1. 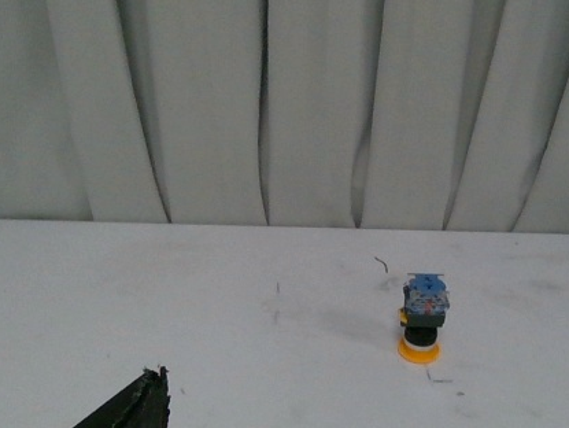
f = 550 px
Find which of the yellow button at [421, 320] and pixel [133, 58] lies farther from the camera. pixel [133, 58]
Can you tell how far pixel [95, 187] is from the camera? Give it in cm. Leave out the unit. 67.9
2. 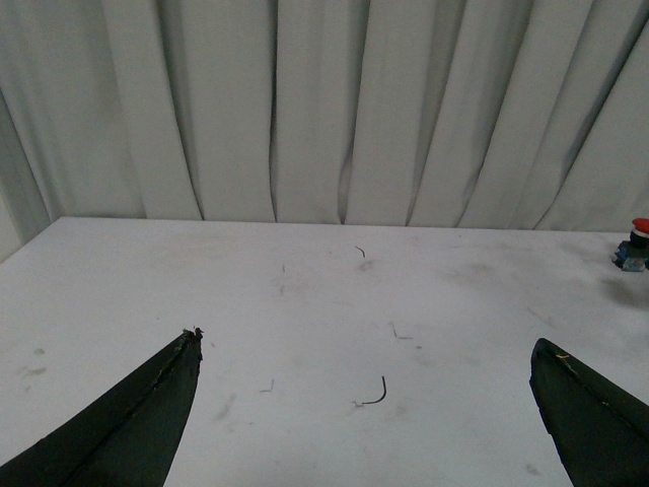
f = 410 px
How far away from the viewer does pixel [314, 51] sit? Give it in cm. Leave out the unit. 52.0
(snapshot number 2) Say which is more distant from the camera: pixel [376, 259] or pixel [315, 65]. pixel [376, 259]
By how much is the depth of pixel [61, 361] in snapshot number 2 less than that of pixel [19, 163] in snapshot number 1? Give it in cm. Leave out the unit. 25.8
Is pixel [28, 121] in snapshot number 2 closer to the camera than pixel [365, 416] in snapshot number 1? no
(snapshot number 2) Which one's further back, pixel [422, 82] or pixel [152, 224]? pixel [152, 224]
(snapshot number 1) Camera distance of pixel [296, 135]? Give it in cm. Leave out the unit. 62.3
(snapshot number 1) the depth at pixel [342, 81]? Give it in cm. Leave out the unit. 58.6
